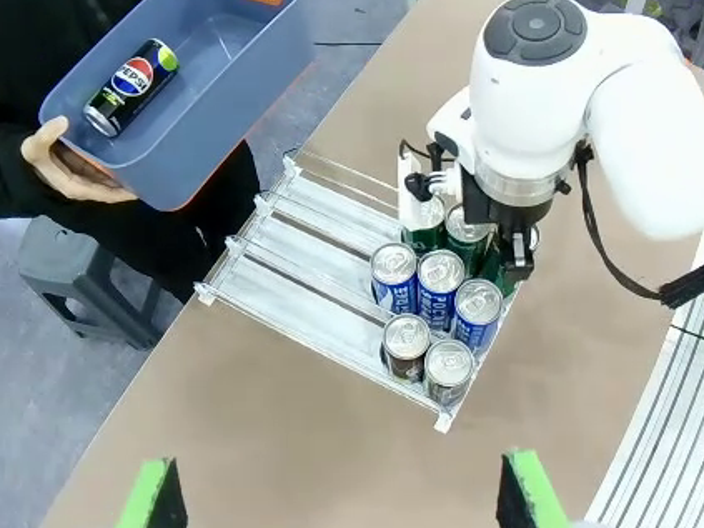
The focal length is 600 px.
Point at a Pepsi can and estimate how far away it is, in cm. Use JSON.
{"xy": [393, 265], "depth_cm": 65.1}
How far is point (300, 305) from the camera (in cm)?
79.1
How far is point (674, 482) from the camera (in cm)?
76.1
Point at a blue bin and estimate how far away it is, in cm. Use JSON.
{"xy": [200, 117], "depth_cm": 54.9}
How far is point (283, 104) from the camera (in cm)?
211.4
